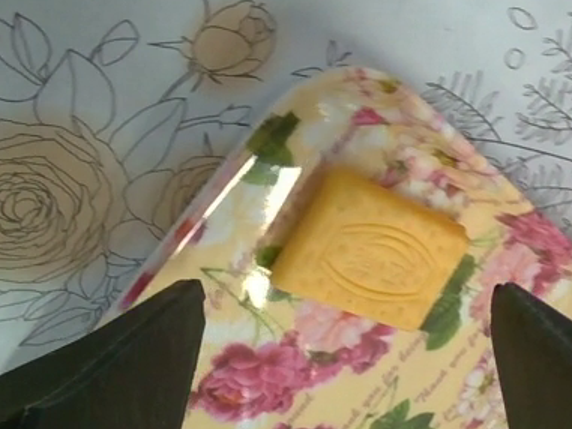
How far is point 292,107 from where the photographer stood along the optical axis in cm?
15.3

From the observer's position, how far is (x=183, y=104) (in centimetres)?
14.5

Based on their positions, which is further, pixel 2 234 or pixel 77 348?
pixel 2 234

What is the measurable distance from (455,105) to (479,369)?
0.110 m

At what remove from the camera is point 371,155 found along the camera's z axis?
0.553 feet

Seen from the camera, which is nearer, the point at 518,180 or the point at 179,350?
the point at 179,350

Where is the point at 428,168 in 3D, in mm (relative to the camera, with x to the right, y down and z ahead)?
(40, -13, 178)

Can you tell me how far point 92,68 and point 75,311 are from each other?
0.195 ft

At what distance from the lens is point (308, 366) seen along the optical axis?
19.6 centimetres

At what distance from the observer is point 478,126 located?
0.601 ft

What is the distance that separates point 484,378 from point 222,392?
0.356 ft

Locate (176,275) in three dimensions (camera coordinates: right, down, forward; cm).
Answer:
(-2.6, 1.5, 16.2)

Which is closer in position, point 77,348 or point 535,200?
point 77,348

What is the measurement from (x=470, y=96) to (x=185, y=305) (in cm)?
9.7

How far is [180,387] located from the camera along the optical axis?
135 mm

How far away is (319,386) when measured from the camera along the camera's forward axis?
202 millimetres

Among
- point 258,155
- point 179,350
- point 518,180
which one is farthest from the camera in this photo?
point 518,180

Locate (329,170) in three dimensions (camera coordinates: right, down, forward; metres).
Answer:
(0.012, -0.011, 0.164)

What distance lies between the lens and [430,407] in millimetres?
233

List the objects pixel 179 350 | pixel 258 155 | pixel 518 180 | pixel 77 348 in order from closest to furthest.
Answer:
pixel 77 348
pixel 179 350
pixel 258 155
pixel 518 180

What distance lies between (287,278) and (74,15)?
3.08 inches

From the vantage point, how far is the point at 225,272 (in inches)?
6.60

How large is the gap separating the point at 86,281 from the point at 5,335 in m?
0.022
